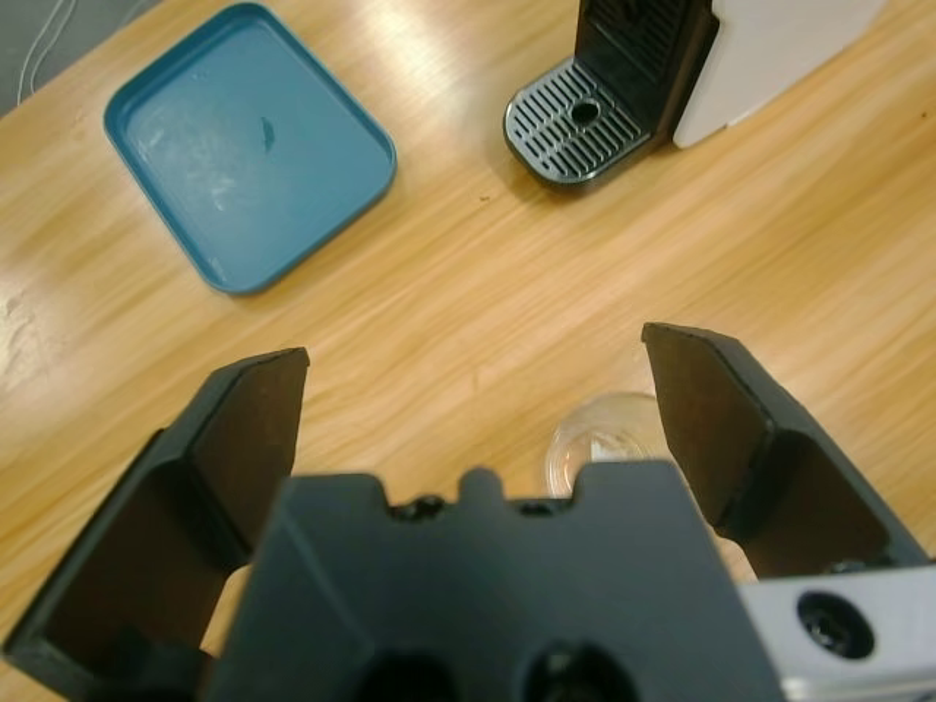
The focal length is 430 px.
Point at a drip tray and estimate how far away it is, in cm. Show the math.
Pixel: (566, 127)
Endpoints: (531, 167), (607, 92)
Apparent span = √((607 - 531)² + (167 - 92)²) = 107 px
Actual span ≈ 7.4 cm
Depth = focal length · actual span / apparent span = 430 · 7.4 / 107 = 29.7 cm
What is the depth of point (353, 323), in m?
0.308
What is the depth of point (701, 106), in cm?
26.0
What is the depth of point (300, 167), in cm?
33.5
